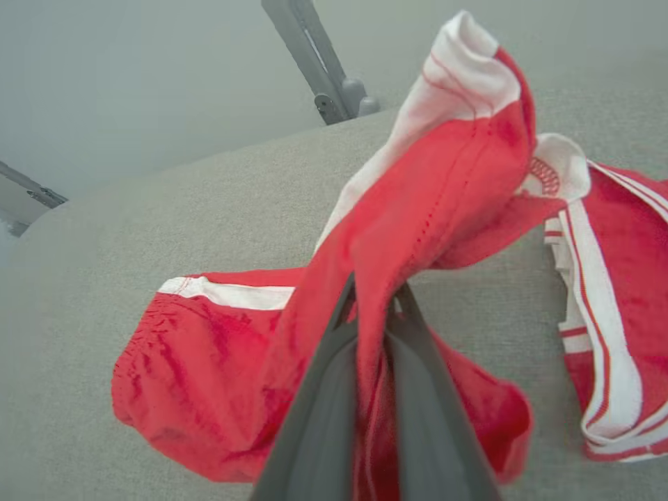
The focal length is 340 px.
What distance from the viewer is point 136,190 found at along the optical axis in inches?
20.25

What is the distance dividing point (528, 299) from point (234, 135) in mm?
758

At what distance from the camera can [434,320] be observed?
0.223 m

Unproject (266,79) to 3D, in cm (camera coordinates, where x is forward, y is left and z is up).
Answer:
(67.4, 12.7, 32.8)

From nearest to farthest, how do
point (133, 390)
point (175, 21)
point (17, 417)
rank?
point (133, 390) → point (17, 417) → point (175, 21)

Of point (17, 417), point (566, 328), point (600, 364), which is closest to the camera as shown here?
point (600, 364)

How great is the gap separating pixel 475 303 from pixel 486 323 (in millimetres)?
15

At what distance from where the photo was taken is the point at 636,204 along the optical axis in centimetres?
17.8

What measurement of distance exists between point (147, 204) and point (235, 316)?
1.003ft

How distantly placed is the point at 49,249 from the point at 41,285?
0.250 ft

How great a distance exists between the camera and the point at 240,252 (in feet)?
1.090

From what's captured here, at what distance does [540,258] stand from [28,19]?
0.909 meters

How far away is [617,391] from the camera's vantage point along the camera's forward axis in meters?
0.138

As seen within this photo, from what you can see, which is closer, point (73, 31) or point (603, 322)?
point (603, 322)

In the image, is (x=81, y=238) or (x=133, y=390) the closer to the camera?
(x=133, y=390)

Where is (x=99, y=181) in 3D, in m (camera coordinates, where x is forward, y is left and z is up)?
(1.042, 0.669, 0.199)

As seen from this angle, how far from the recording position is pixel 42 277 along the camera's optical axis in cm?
49.2

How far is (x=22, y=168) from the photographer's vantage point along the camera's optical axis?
104.2cm

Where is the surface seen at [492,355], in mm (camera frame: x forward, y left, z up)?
(198, -95, -63)

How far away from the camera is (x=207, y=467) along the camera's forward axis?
215 mm

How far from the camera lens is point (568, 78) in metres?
0.292

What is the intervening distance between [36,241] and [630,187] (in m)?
0.752

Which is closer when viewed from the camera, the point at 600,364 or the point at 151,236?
the point at 600,364
